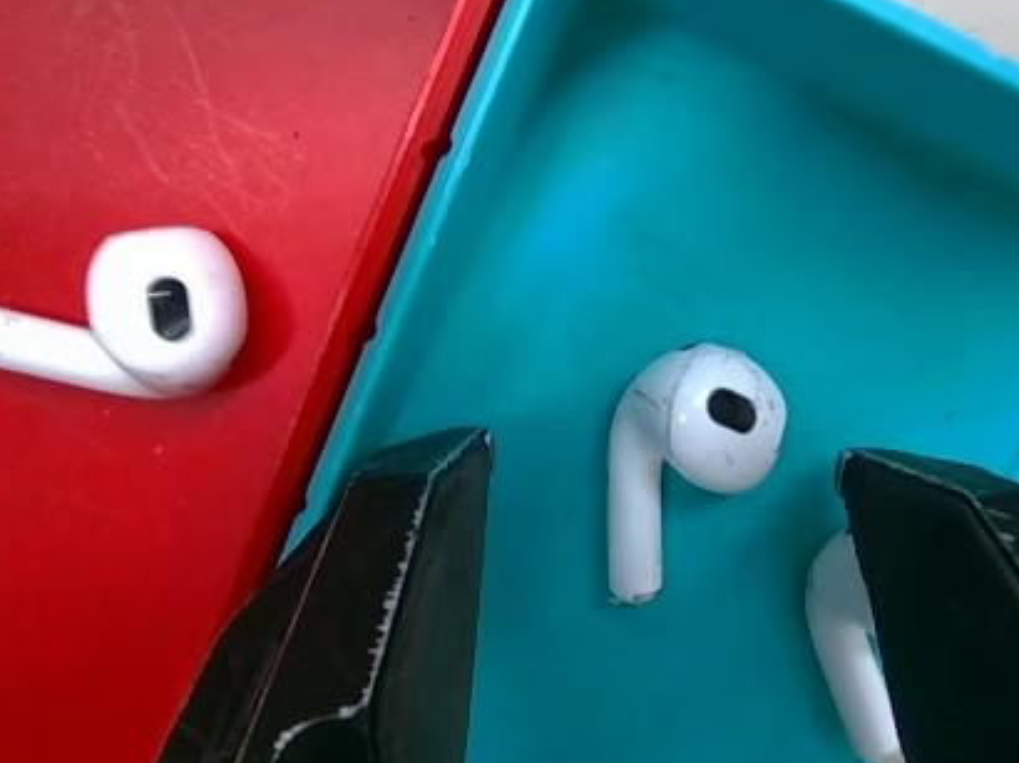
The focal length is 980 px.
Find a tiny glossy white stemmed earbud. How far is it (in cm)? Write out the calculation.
Location: (167, 299)
Edges: (100, 244), (100, 391)
Size in the image = 391 - 244 = 147 px
Real size ~ 1.6 cm
Depth = focal length * real size / size in the image = 980 * 1.6 / 147 = 10.7 cm
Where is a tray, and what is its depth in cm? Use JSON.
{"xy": [724, 147], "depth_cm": 10.8}
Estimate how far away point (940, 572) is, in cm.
8.1
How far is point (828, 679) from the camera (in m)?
0.113
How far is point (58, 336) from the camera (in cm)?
10.6
